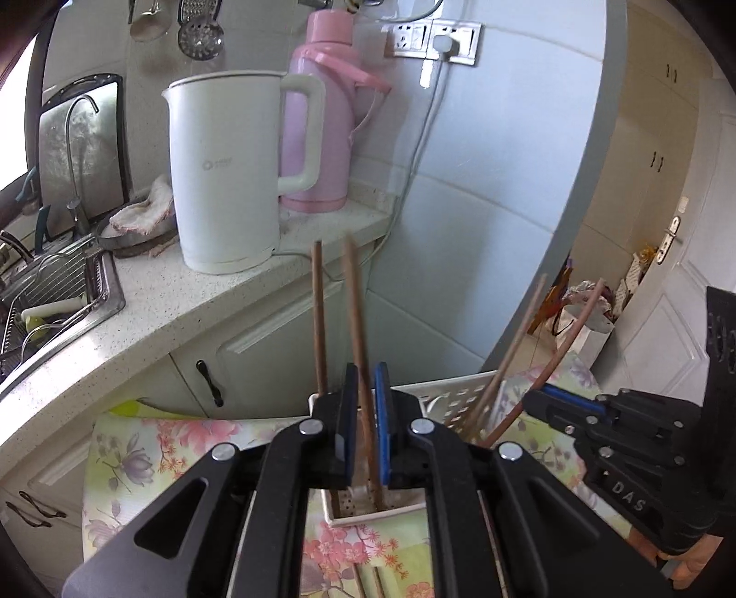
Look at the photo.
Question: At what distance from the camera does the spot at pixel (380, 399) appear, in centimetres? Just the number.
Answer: 9.6

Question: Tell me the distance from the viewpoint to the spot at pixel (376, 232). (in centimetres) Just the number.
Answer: 53.3

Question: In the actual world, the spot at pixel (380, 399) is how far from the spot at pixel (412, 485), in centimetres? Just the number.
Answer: 3.5

